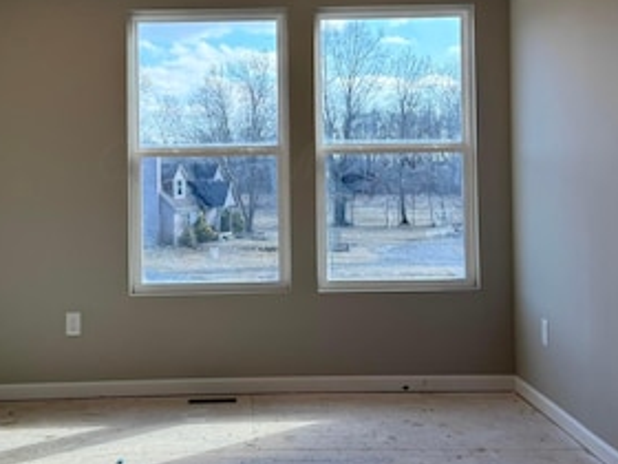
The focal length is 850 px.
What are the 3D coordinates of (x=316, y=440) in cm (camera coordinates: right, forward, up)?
(2, 396, -94)

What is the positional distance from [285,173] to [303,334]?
0.90m

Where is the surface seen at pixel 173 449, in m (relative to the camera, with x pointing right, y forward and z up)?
(-0.62, 3.84, -0.97)

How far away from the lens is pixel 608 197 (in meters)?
3.58

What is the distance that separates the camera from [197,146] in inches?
185

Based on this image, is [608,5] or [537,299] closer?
[608,5]

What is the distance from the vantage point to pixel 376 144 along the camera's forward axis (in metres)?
4.77

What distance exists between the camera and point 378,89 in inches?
187

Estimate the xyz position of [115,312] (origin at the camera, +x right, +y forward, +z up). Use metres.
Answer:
(-1.07, 4.65, -0.44)

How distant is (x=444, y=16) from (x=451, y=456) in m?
2.37

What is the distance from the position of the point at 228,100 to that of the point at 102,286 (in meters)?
1.24

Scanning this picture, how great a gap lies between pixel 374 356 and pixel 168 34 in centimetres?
213

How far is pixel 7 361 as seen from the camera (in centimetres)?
461

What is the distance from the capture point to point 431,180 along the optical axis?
4.83 m

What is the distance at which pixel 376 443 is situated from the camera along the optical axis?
3937mm

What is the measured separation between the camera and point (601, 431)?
148 inches

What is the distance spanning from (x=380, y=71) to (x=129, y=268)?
1.78m

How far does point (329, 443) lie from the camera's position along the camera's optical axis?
12.9 feet

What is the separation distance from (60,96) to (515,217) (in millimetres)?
2582

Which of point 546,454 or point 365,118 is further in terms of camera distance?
point 365,118
